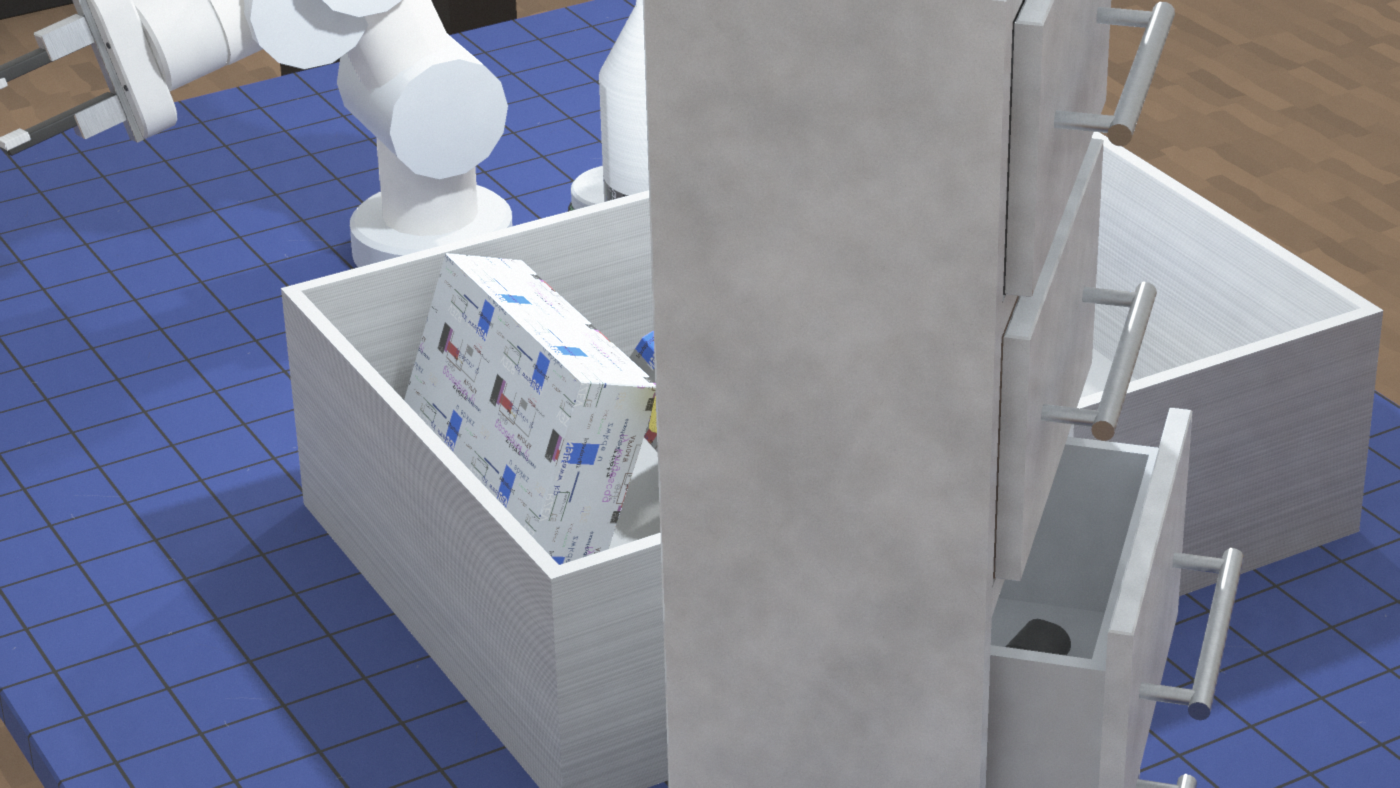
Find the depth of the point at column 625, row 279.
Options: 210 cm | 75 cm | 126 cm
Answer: 210 cm
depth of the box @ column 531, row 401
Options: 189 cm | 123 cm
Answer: 189 cm
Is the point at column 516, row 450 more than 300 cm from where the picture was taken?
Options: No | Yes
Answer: No
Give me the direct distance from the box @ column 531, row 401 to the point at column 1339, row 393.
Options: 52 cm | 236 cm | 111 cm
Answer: 52 cm
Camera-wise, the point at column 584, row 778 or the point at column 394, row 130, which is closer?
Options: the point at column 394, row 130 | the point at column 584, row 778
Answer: the point at column 584, row 778
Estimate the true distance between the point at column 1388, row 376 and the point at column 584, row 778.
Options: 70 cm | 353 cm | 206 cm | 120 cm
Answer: 206 cm
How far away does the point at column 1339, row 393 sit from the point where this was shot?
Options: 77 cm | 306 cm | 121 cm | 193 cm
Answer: 193 cm
